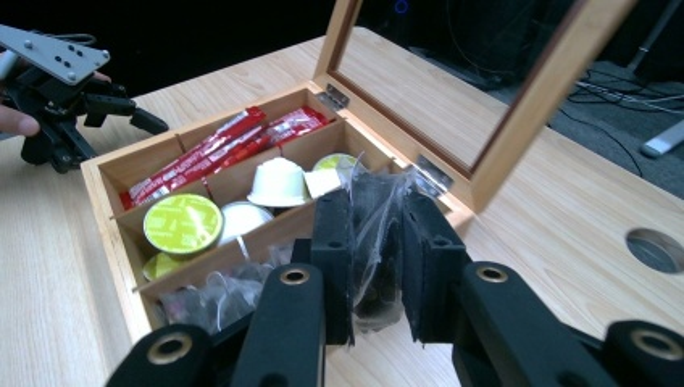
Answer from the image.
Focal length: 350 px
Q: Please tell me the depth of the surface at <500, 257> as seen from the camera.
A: Around 0.315 meters
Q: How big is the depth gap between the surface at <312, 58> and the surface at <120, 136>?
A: Around 0.124 meters
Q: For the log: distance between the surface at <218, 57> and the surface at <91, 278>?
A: Around 1.458 meters
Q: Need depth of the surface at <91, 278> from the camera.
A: Around 0.304 meters
